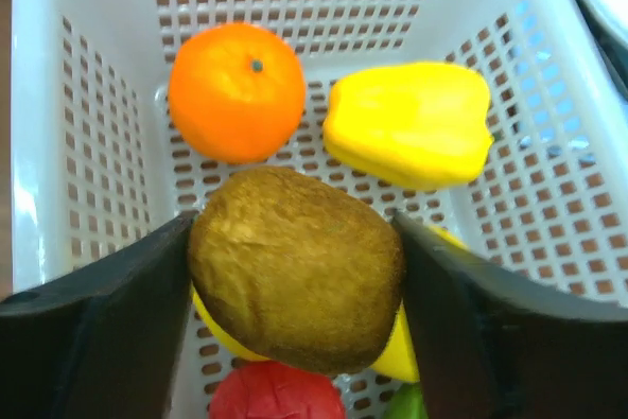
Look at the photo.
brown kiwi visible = True
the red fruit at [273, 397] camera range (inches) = 7.1
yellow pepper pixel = [407, 122]
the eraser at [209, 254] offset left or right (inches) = Not visible
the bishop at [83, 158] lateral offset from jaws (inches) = Not in frame
